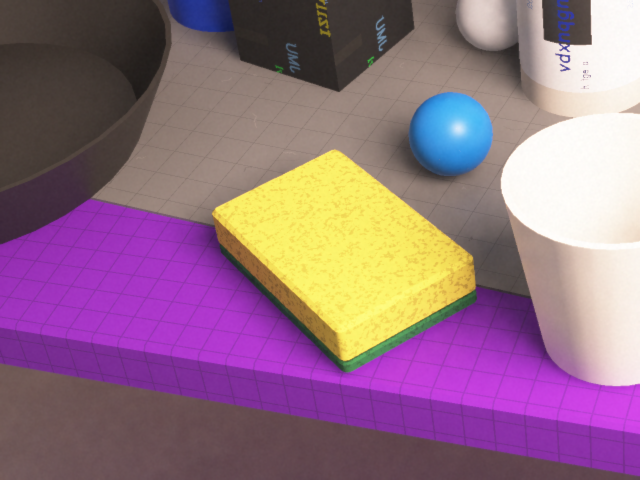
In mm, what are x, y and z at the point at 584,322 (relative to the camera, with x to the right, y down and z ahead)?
(101, 32, 571)

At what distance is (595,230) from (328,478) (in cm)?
79.6

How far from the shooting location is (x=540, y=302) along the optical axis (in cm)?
58.5

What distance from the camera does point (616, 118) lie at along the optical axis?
596 mm

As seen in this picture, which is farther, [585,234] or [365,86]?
[365,86]

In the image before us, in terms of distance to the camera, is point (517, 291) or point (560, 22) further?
point (560, 22)

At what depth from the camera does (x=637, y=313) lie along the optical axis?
0.562 m

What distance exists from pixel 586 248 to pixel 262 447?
916 millimetres

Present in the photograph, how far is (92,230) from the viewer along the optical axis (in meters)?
0.725

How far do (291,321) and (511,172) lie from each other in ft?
0.419

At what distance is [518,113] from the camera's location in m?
0.749

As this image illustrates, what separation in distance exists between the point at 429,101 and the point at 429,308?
11.8cm

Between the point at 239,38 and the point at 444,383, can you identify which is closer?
the point at 444,383

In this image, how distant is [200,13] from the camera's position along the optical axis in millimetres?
845

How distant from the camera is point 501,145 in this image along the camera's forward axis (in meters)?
0.730

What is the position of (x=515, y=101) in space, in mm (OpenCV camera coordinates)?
(99, -70, 757)

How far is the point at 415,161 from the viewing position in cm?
72.9

